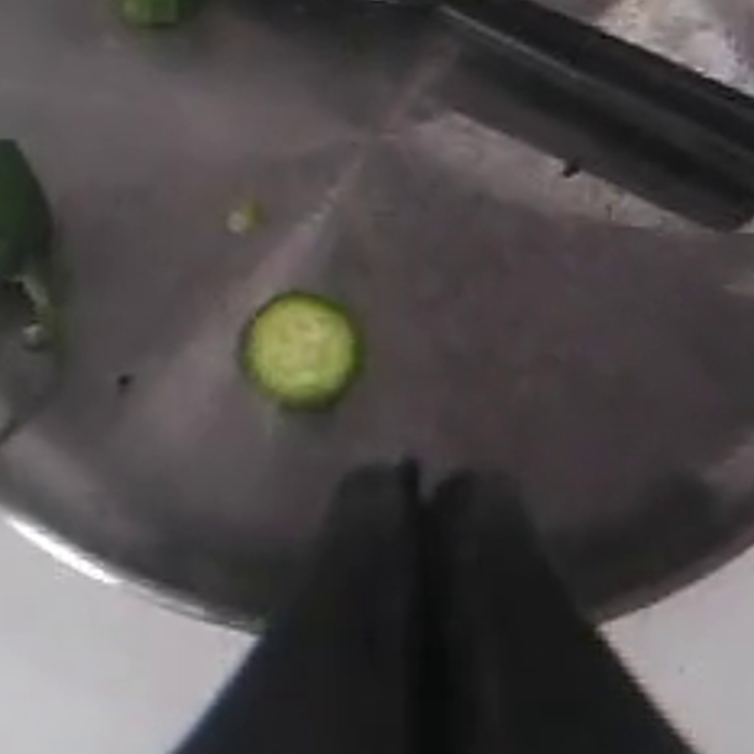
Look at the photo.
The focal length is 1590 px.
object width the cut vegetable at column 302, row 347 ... 2.4 cm.
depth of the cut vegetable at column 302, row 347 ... 34.5 cm.
